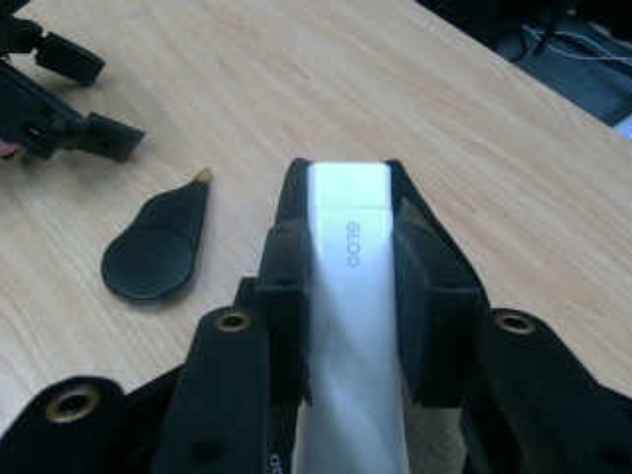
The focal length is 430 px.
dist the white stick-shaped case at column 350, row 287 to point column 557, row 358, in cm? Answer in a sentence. The white stick-shaped case at column 350, row 287 and point column 557, row 358 are 4.3 cm apart.
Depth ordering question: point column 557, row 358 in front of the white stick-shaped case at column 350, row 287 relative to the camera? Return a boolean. True
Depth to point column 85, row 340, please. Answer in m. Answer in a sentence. Along the camera's viewing axis, point column 85, row 340 is 0.213 m out.
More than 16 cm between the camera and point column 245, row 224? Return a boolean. True
